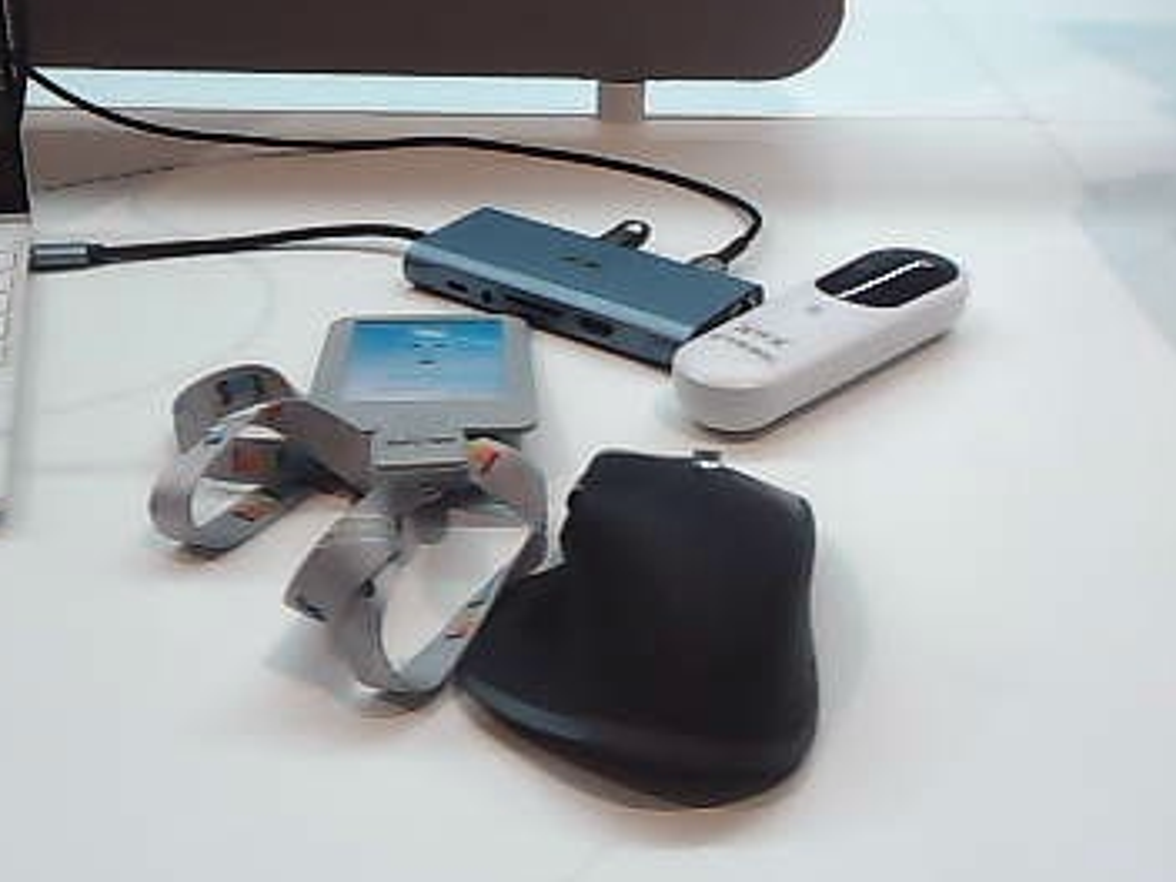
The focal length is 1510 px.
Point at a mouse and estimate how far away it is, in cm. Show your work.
Position in the image: (649, 656)
Endpoints: (556, 564), (816, 694)
Span in pixels = √((816 − 556)² + (694 − 564)²) = 291 px
Physical span ≈ 6.4 cm
Depth = focal length × physical span / span in pixels = 1510 × 6.4 / 291 = 33.2 cm
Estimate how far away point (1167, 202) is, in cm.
64.2
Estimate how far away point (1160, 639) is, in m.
0.38
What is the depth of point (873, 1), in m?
0.94
